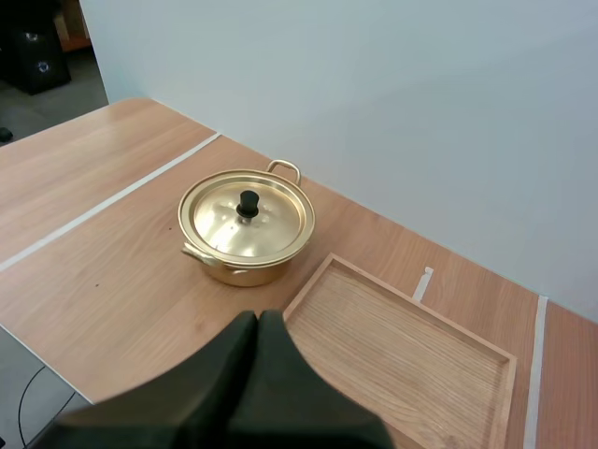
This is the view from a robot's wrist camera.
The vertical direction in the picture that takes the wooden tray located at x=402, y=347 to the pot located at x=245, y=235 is up.
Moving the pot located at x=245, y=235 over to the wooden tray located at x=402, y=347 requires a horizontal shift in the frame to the right.
